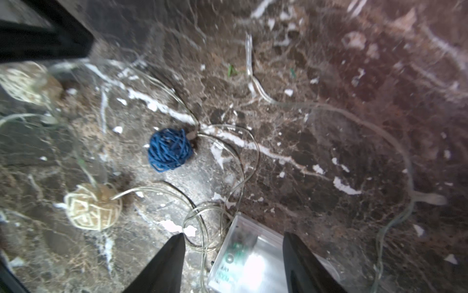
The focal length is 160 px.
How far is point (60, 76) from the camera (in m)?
0.146
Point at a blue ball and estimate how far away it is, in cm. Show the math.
Location: (169, 151)
Edges: (148, 158), (188, 140)
Apparent size = √((188 − 148)² + (158 − 140)²) = 44 px
Real size ≈ 2.9 cm
Distance from the camera = focal length × real size / apparent size = 160 × 2.9 / 44 = 10.5 cm
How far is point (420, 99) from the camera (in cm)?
11.8
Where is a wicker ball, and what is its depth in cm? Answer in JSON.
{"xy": [93, 213], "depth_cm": 11.4}
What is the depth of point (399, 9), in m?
0.119
